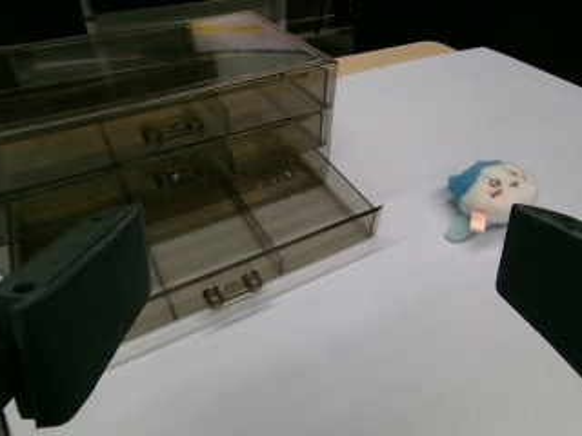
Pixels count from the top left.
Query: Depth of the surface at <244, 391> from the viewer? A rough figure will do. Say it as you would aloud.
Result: Twenty-one centimetres
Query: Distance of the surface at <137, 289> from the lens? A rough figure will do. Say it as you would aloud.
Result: Nine centimetres
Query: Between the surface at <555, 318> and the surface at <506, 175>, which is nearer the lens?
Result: The surface at <555, 318>
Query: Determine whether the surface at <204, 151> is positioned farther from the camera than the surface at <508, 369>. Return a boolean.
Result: True
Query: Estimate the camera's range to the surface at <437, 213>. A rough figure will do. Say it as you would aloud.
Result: Thirty-one centimetres
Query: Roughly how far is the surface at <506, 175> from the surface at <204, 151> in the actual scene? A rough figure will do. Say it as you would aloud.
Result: Twenty-two centimetres
